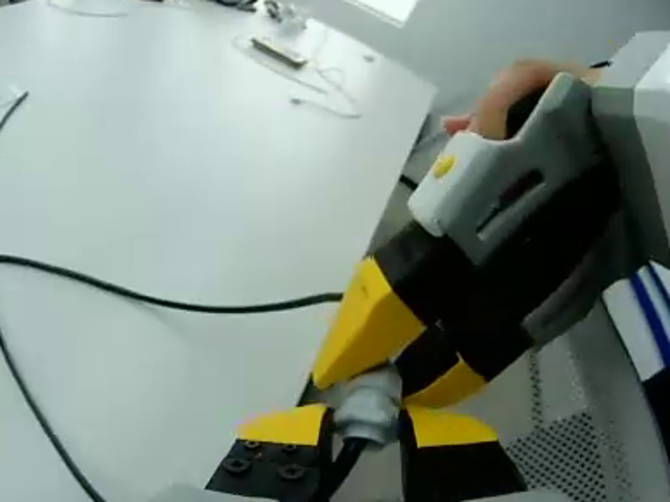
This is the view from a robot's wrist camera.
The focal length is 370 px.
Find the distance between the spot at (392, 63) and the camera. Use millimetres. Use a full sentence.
The camera sees the spot at (392, 63) at a depth of 1589 mm.
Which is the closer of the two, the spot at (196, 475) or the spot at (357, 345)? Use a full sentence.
Between the spot at (196, 475) and the spot at (357, 345), the one that comes first in depth is the spot at (357, 345).
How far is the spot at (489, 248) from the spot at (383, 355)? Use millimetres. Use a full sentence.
The 3D distance between the spot at (489, 248) and the spot at (383, 355) comes to 46 mm.
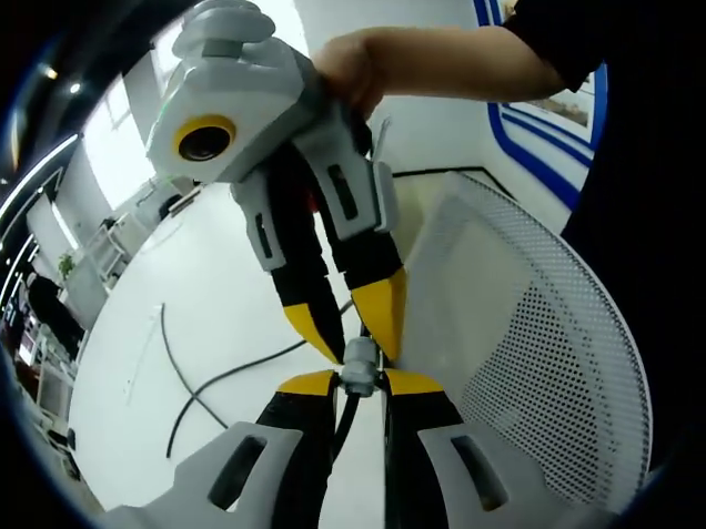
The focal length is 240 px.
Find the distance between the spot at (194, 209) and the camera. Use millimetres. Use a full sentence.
The camera sees the spot at (194, 209) at a depth of 930 mm.
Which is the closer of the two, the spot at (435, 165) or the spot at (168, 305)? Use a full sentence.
Between the spot at (435, 165) and the spot at (168, 305), the one that comes first in depth is the spot at (168, 305).
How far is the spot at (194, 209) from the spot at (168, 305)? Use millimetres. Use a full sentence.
The 3D distance between the spot at (194, 209) and the spot at (168, 305) comes to 658 mm.
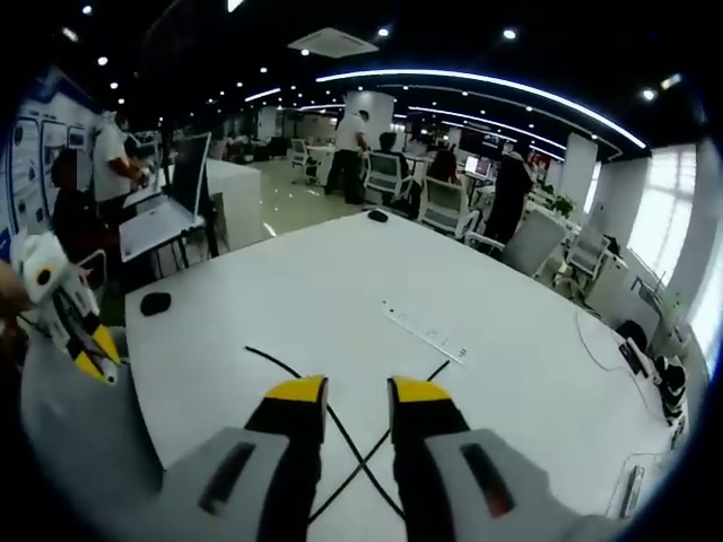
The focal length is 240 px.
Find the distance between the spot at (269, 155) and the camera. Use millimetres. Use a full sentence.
The camera sees the spot at (269, 155) at a depth of 5334 mm.
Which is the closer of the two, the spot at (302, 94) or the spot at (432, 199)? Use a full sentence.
Between the spot at (302, 94) and the spot at (432, 199), the one that comes first in depth is the spot at (432, 199).
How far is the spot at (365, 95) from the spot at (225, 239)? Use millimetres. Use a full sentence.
The 3D distance between the spot at (365, 95) and the spot at (225, 239) comes to 5391 mm.
